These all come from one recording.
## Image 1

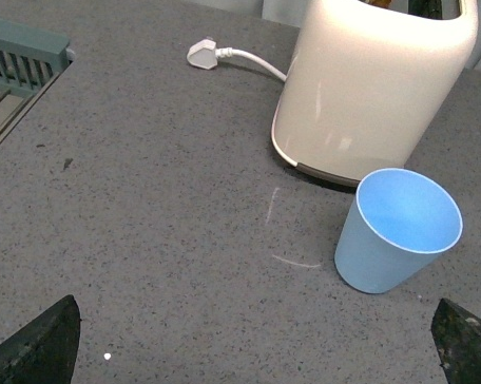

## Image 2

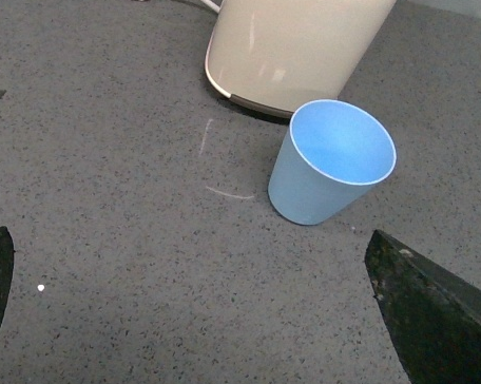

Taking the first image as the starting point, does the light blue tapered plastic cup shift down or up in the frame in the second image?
up
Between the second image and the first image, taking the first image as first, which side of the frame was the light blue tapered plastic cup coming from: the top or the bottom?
the bottom
